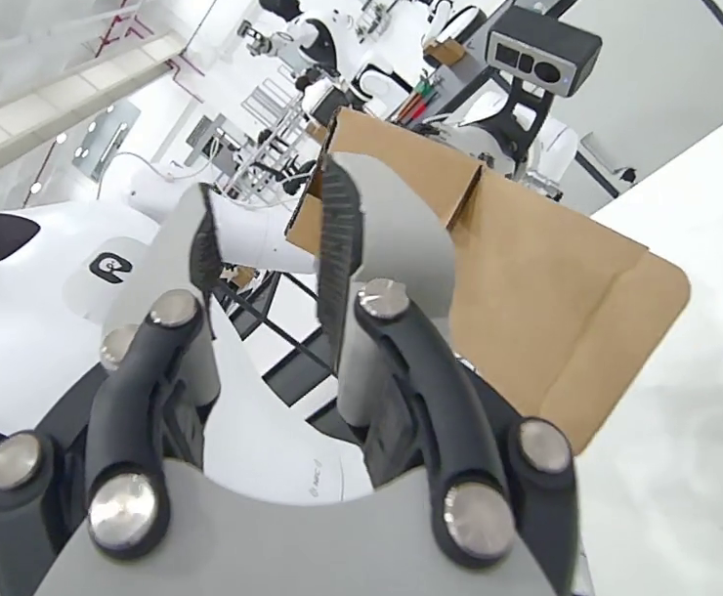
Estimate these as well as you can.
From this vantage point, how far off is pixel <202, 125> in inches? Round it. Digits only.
251
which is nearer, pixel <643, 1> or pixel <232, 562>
pixel <232, 562>
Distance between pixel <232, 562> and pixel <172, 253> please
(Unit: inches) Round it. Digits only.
2
